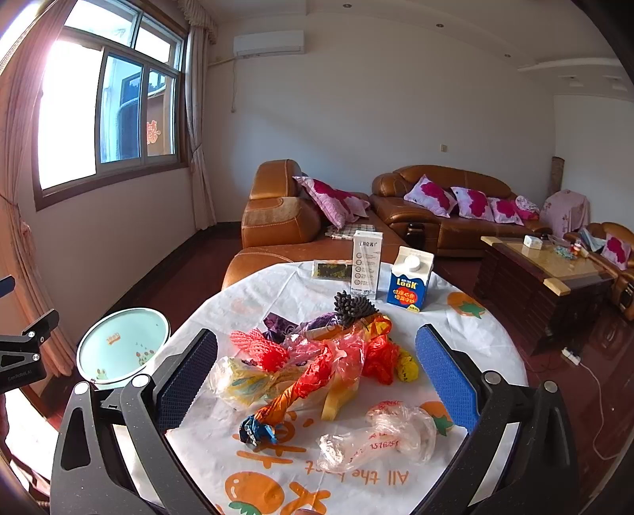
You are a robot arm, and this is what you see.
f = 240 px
Which of the surface at (258, 171) and the surface at (516, 256) is at the greater distance from the camera?
the surface at (258, 171)
Which of the surface at (123, 212) and the surface at (519, 205) is at the greater distance from the camera?
the surface at (519, 205)
Which of the surface at (229, 174) and the surface at (382, 443) is at the greater distance from the camera?
the surface at (229, 174)
is the surface at (392, 220) closer than 80 cm to the camera
Write 1 for yes and 0 for no.
0
